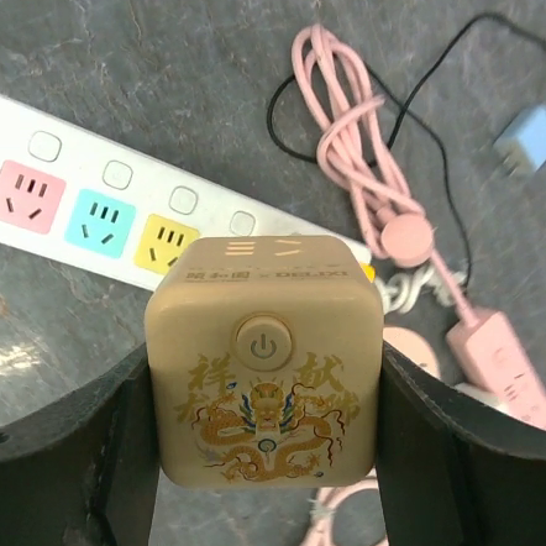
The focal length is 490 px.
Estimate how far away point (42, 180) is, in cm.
27.4
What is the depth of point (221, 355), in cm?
11.3
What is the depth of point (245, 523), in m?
0.37
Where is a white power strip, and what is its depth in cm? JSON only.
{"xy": [68, 204], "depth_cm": 28.0}
